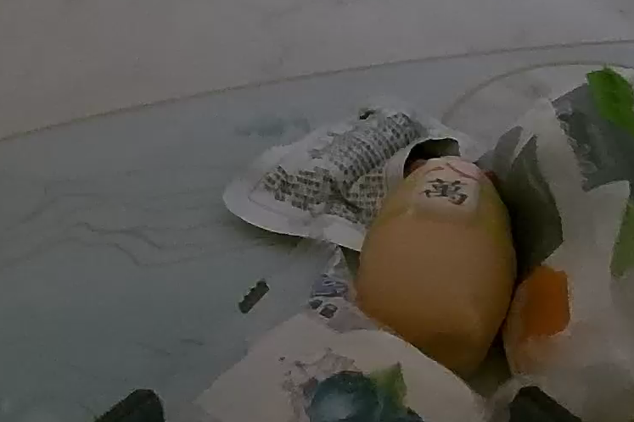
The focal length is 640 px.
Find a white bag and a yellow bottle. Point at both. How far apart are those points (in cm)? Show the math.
White bag: pixel (628, 213), depth: about 15.9 cm
Yellow bottle: pixel (439, 262), depth: about 17.7 cm
Offset across the image: about 5.2 cm
Depth offset = 17.7 - 15.9 = 1.8 cm
Straight-line distance = sqrt(offset across the image^2 + depth offset^2) = sqrt(5.2^2 + 1.8^2) = 5.5 cm
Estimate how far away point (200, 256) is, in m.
0.24
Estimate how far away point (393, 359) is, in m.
0.15
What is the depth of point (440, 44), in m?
0.36
